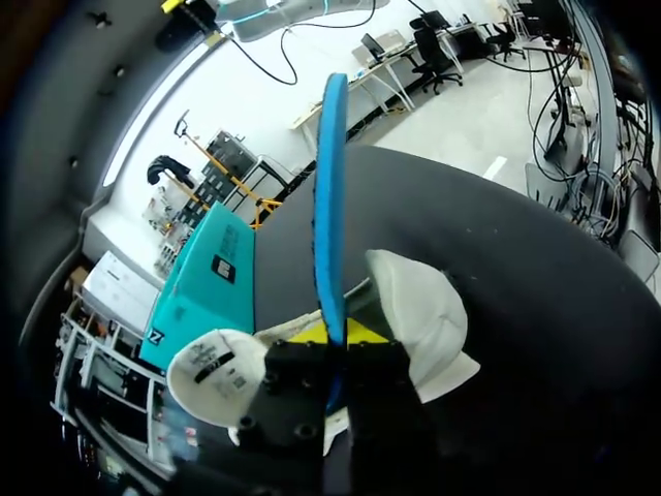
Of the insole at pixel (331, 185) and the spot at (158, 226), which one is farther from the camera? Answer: Looks like the spot at (158, 226).
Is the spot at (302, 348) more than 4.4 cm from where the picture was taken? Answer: Yes.
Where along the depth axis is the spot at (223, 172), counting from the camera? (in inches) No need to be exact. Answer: That's 90 in.
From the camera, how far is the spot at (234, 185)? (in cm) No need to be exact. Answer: 241 cm, roughly.
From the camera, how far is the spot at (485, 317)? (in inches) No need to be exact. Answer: 6 in or so.
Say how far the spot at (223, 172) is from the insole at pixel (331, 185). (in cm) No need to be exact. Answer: Just about 271 cm.
